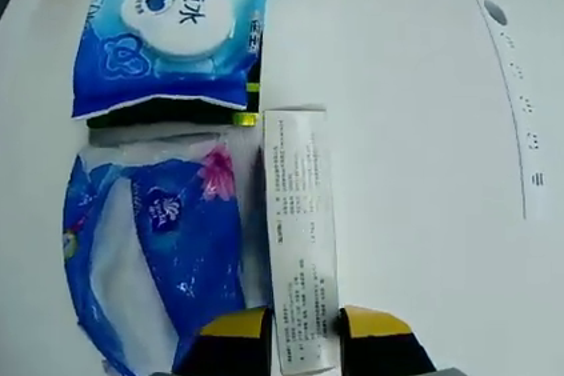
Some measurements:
The range from the camera to the soft blue tissue pack at column 151, row 258 is 9.8 centimetres.
The range from the camera to the long white printed carton at column 302, row 231 is 11.1 centimetres.
The estimated width of the long white printed carton at column 302, row 231 is 2.6 centimetres.
